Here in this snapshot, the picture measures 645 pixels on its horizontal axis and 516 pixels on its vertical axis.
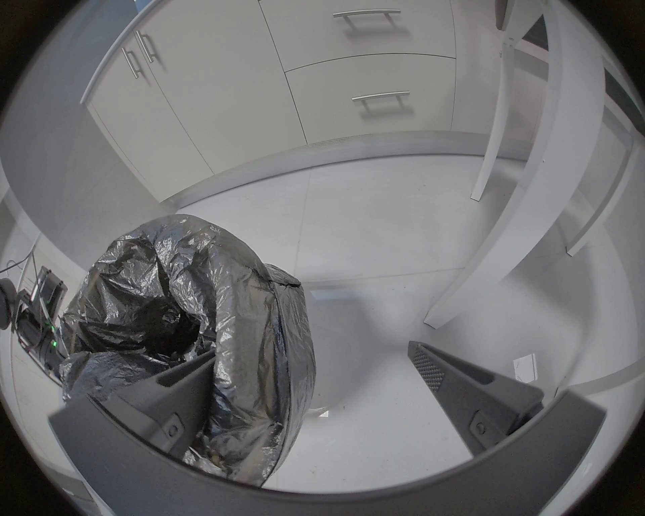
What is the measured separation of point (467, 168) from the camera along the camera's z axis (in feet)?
1.412

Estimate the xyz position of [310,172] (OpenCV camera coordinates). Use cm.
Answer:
(-4.0, -31.0, 58.6)

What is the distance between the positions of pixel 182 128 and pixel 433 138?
83.6cm

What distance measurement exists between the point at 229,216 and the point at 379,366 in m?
0.618

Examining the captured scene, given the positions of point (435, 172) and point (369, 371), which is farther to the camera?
point (435, 172)

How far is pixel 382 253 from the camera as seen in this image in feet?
1.128

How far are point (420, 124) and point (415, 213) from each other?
0.287 m

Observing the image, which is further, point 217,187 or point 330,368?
point 217,187

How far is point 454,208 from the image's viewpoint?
0.360m

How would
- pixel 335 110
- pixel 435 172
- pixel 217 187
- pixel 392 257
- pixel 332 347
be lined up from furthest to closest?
pixel 217 187
pixel 435 172
pixel 335 110
pixel 392 257
pixel 332 347

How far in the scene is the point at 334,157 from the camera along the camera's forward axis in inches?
22.20

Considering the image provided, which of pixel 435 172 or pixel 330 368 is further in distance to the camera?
pixel 435 172

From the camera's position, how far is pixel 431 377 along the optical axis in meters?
0.067

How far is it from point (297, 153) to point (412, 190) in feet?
1.306

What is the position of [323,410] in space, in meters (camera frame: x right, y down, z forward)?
(0.002, 0.233, 0.215)

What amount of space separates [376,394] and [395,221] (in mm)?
347

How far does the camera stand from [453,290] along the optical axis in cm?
16.6

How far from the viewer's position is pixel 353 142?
0.505 meters

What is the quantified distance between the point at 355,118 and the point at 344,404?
64.3 centimetres

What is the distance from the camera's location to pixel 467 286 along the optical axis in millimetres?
134

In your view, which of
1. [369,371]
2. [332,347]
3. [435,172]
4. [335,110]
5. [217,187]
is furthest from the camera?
[217,187]

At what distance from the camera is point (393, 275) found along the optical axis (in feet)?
1.026

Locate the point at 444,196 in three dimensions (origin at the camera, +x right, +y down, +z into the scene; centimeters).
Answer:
(32.5, -16.6, 38.9)
